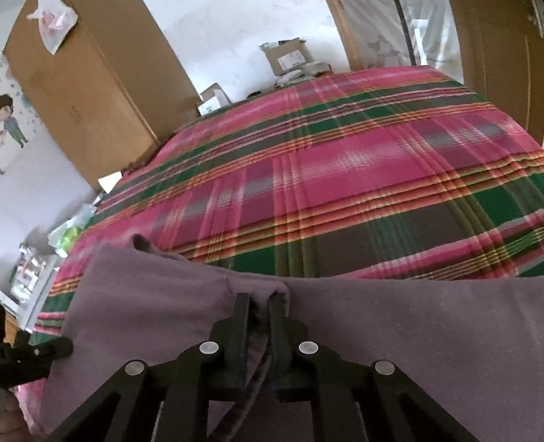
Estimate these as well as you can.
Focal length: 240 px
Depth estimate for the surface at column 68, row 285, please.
296 mm.
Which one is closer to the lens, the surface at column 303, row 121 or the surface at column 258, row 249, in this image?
The surface at column 258, row 249.
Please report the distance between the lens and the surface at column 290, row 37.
1056 mm.
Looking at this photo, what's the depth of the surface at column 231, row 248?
211 mm.
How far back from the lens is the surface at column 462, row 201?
151 mm.
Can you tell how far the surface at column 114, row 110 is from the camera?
938 mm.
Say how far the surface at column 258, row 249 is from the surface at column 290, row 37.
1343 mm.
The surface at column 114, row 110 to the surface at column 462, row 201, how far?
1328 mm.
